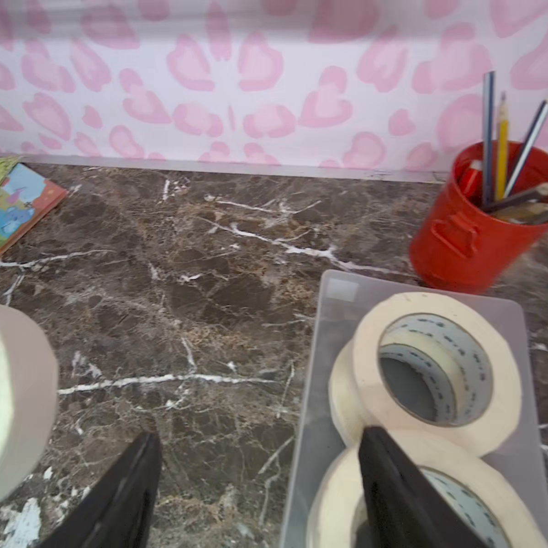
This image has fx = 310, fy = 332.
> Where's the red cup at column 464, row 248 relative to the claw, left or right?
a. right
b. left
a
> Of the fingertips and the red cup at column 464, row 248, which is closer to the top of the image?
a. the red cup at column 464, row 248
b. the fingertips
a
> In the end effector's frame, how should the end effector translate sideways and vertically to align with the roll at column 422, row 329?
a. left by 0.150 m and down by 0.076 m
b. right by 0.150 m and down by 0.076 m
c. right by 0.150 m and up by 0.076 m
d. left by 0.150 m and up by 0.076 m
b
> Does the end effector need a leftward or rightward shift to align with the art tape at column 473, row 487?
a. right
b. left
a
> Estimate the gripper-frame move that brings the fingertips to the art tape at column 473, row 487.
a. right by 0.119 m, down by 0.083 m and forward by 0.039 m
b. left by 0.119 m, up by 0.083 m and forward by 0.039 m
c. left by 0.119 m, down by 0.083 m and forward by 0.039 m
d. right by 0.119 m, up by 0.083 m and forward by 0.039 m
a
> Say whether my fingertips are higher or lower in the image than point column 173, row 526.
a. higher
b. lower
a
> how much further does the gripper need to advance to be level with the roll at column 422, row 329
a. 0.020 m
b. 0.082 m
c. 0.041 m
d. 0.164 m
d
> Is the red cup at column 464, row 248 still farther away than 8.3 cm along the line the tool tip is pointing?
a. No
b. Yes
b
